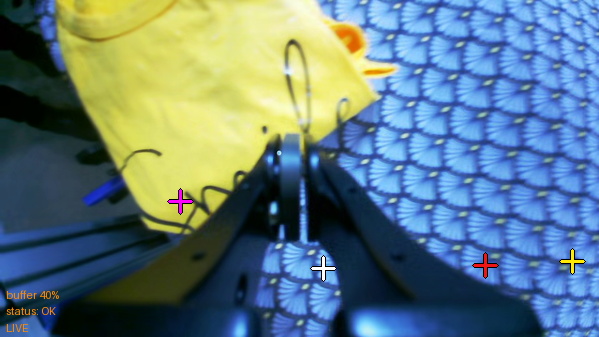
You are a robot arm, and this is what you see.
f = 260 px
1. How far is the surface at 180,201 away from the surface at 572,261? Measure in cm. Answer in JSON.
{"result_cm": 31.4}
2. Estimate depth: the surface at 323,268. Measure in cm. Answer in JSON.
{"result_cm": 20.7}
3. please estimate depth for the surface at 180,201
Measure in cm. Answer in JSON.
{"result_cm": 21.1}
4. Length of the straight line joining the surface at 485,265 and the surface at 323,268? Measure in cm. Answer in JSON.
{"result_cm": 12.7}
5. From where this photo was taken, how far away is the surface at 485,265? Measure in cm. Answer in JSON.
{"result_cm": 19.9}
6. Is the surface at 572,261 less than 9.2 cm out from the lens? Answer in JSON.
{"result": false}
